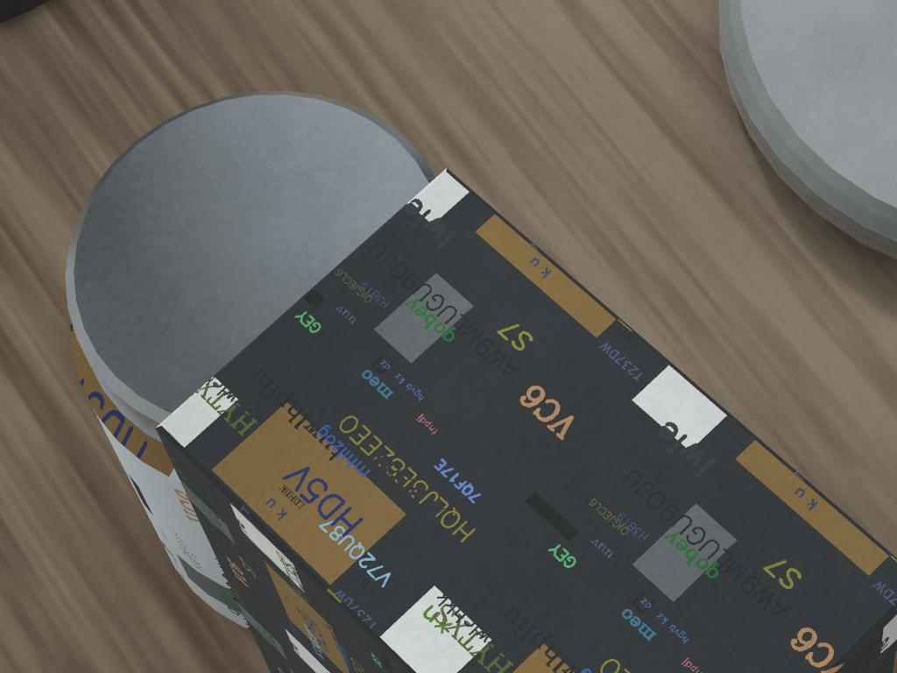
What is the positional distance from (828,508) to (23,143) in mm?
295

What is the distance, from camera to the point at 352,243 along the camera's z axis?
0.52m

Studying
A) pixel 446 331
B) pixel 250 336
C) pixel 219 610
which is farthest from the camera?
pixel 219 610

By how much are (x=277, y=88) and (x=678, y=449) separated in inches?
10.10

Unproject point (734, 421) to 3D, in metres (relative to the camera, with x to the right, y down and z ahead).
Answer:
(0.043, 0.013, 0.423)

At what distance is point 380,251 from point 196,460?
1.74 inches

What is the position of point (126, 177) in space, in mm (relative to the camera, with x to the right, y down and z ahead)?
(-60, -30, 526)

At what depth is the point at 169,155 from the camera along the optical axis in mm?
528

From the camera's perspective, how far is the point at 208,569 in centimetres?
56.5

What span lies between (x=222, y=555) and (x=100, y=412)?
0.209ft

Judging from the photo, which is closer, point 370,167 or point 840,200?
point 370,167

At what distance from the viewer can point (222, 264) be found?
516 mm

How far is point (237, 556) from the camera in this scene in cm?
46.1

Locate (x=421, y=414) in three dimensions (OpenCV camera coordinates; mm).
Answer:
(-4, 12, 428)

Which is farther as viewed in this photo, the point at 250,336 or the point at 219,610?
the point at 219,610

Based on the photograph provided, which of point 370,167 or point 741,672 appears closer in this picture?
point 741,672

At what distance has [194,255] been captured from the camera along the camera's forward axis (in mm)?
518

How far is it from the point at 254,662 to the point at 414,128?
0.433ft

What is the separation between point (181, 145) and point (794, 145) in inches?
6.06

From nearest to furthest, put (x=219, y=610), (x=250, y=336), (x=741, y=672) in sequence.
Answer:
(x=741, y=672)
(x=250, y=336)
(x=219, y=610)

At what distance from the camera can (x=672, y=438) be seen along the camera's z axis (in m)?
0.42

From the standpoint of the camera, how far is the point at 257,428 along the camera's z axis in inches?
16.93

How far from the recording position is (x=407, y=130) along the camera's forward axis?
648 mm
